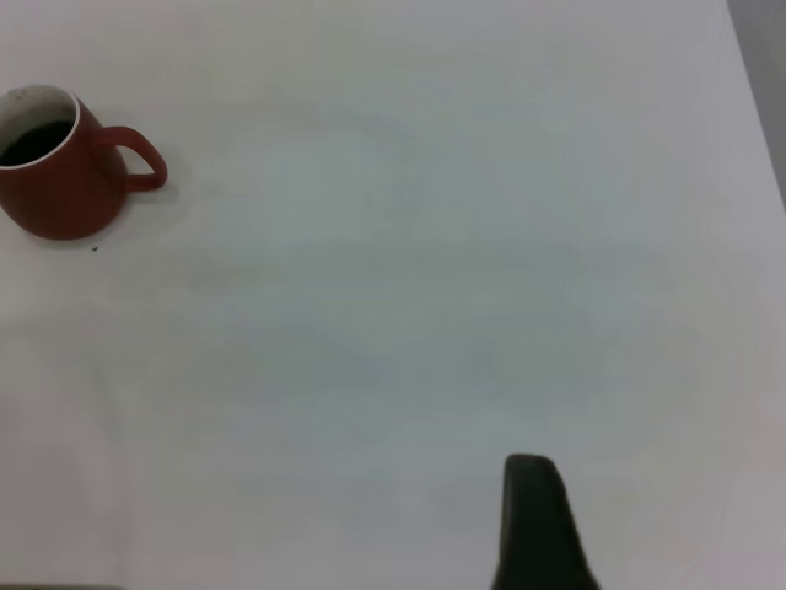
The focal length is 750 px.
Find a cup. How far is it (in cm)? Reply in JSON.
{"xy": [66, 181], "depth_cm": 52.4}
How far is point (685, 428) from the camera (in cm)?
48.3
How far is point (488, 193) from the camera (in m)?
0.58
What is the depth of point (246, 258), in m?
0.56
